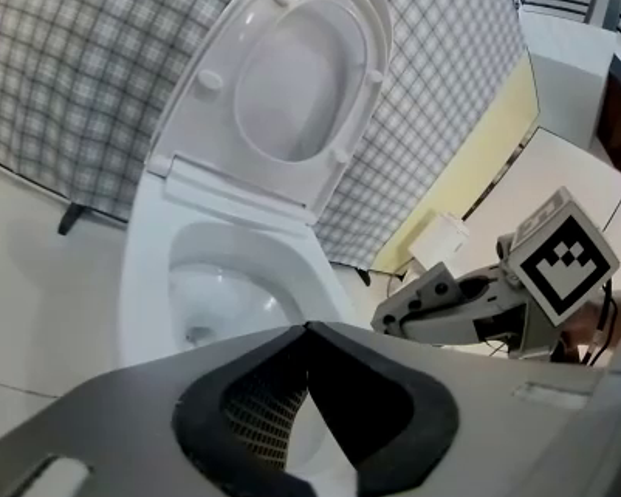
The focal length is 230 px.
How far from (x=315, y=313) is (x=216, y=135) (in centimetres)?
35.4

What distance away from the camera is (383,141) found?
2.767 ft

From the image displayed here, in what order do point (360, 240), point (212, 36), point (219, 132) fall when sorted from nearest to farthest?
point (212, 36) < point (219, 132) < point (360, 240)

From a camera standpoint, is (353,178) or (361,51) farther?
(353,178)

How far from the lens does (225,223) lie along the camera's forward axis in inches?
15.16

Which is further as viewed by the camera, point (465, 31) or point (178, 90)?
point (465, 31)

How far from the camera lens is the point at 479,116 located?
3.170 feet

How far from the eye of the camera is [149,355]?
0.173m

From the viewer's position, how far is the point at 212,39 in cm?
23.8

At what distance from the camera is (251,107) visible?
1.248 ft

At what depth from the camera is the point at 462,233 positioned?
120.8 centimetres

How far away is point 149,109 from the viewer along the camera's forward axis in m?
0.465

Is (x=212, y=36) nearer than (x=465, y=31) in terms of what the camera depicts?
Yes

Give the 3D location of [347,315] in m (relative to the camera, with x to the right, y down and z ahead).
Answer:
(0.062, 0.112, 0.393)

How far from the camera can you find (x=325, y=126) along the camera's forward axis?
457mm

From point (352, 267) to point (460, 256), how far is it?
3.007 feet

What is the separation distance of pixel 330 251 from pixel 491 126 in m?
1.209

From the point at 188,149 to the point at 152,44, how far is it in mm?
362

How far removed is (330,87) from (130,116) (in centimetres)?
53.1

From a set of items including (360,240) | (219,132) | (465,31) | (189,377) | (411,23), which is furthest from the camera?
(360,240)

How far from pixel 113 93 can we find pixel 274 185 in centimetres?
50.7

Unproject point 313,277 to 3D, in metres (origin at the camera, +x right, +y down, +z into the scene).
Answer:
(0.006, 0.055, 0.436)

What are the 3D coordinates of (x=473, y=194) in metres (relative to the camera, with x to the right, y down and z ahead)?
(1.169, -0.344, 1.460)
